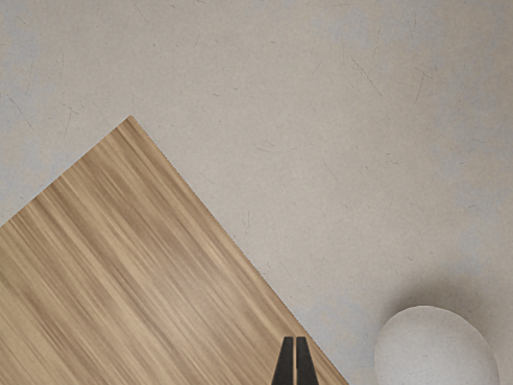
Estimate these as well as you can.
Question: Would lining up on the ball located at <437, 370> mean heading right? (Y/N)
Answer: Y

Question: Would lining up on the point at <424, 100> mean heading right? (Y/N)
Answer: Y

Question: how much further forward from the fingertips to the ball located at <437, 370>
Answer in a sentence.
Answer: The gripper's remaining advance to be level with the ball located at <437, 370> is 6.3 cm.

